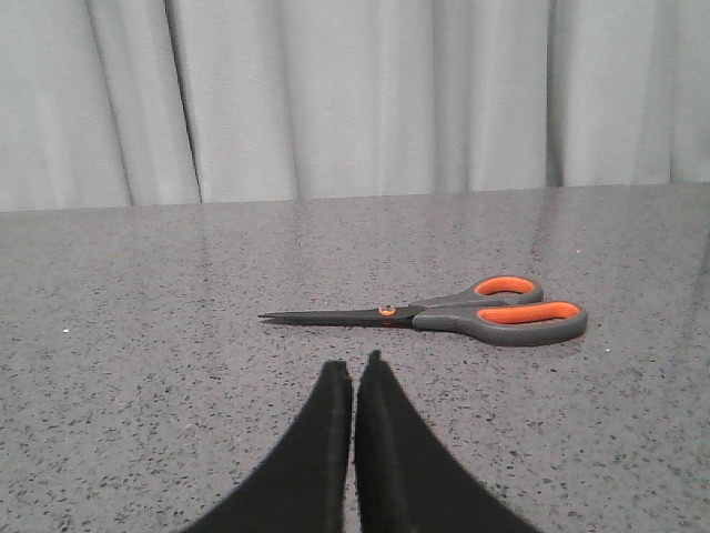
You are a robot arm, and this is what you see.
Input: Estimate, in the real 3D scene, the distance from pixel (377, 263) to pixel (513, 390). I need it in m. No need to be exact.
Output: Pixel (377, 263) and pixel (513, 390) sit about 0.18 m from each other.
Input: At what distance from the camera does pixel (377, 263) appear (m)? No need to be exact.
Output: The depth of pixel (377, 263) is 0.44 m.
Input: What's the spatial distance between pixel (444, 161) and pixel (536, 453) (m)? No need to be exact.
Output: Going straight from pixel (444, 161) to pixel (536, 453) covers 0.43 m.
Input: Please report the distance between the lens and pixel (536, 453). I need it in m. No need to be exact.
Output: Looking through the camera, pixel (536, 453) is about 0.24 m away.
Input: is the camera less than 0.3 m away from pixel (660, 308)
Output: No.
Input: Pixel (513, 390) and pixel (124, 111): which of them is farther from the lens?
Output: Of pixel (513, 390) and pixel (124, 111), the more distant from the viewpoint is pixel (124, 111).
